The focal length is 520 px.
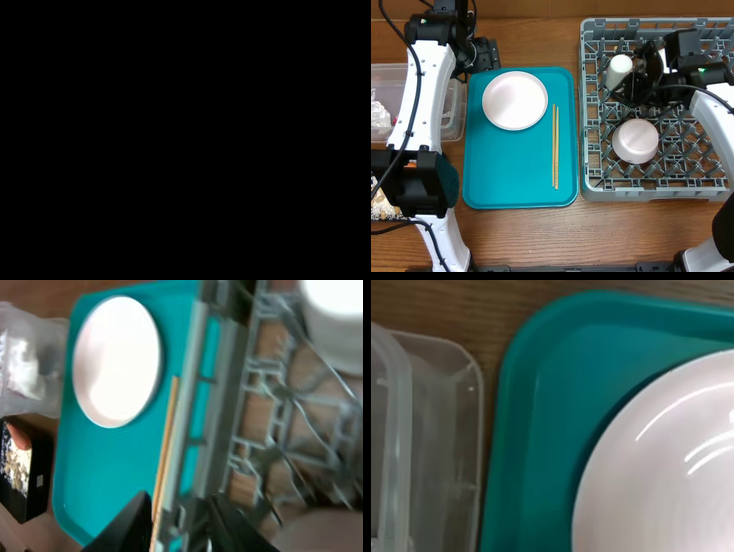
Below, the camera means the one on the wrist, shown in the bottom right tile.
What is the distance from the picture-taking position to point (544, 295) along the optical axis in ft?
0.884

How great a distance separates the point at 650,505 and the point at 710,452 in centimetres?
4.1

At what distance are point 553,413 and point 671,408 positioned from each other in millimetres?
60

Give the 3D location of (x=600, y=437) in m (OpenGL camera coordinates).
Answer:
(0.025, -0.011, -0.266)

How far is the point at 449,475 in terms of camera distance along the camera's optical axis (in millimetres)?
269

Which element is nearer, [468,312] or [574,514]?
[574,514]

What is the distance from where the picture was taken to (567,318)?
10.13 inches

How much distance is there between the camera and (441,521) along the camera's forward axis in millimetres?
270

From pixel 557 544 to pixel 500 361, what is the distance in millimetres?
98

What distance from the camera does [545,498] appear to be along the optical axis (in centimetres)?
27.0

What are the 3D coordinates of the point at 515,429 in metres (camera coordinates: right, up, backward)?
(-0.016, -0.007, -0.263)

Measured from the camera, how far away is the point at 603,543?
0.256 m

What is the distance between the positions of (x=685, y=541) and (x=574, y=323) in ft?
0.408

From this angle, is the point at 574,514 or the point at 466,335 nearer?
the point at 574,514

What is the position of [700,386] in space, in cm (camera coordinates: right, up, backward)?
(7.1, 1.5, -24.4)

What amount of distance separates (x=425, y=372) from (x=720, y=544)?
170 mm

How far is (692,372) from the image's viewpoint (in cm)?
23.9

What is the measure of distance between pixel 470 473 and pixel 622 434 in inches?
3.08

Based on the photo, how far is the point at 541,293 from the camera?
0.885 feet

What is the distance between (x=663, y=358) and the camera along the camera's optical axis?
0.261 m
